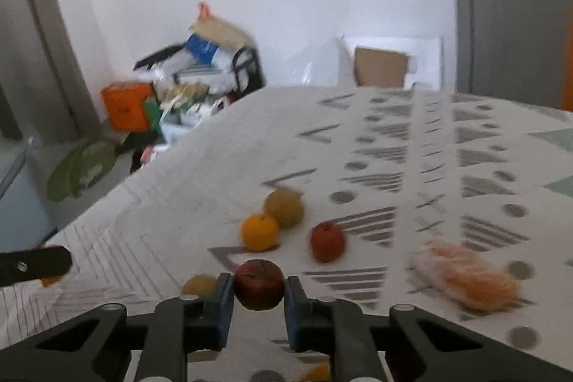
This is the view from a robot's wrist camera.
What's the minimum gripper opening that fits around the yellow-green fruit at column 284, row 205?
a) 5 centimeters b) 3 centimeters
b) 3 centimeters
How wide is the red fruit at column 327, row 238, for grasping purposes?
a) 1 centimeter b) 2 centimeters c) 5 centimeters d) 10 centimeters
b) 2 centimeters
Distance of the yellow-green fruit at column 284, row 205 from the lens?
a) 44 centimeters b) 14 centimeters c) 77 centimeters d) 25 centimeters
d) 25 centimeters
